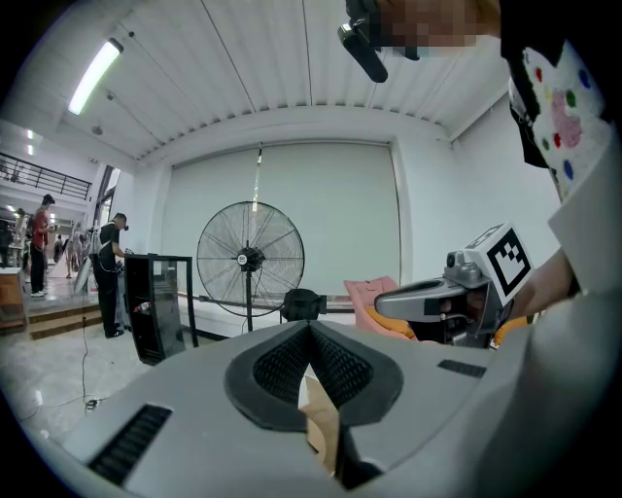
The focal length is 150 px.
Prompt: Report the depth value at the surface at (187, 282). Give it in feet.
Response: 3.5 ft

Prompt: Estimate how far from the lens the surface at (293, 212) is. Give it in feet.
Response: 5.4 ft

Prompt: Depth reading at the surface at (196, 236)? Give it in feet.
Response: 5.7 ft

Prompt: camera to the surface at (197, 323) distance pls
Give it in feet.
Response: 4.9 ft

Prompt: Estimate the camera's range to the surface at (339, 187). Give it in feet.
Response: 5.3 ft

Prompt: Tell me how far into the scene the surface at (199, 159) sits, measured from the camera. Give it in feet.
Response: 5.9 ft

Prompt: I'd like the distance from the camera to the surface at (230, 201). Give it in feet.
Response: 5.6 ft

